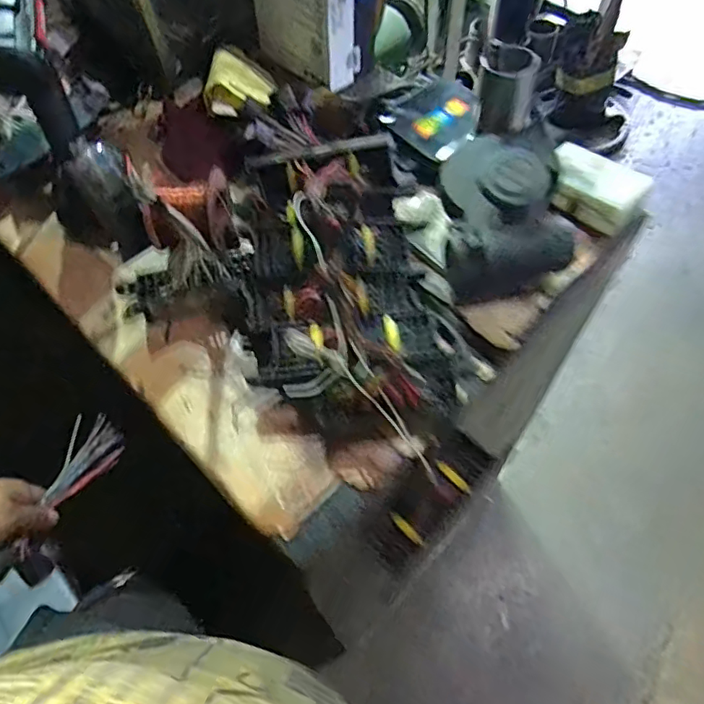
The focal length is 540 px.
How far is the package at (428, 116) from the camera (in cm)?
61.1
